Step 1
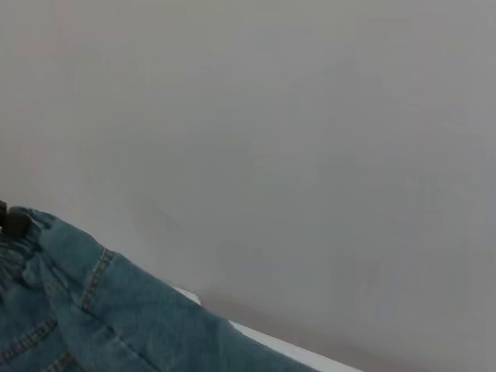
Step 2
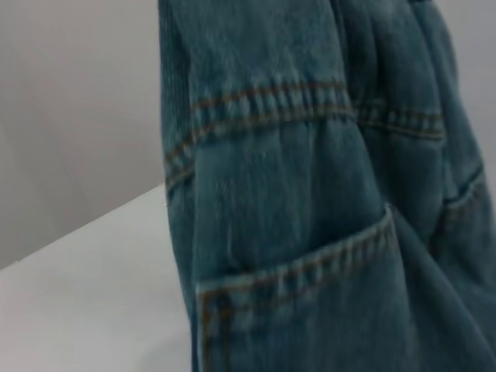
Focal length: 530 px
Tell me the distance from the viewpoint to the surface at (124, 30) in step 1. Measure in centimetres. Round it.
60 centimetres.

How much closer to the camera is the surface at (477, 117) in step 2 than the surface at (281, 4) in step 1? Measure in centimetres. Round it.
8 centimetres.

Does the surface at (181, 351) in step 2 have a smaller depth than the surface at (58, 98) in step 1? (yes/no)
Yes.

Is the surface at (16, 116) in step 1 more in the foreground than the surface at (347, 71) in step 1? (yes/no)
No.

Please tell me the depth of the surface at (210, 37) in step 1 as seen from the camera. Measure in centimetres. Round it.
52 centimetres.

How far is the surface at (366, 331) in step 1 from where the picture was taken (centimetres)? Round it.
51 centimetres.

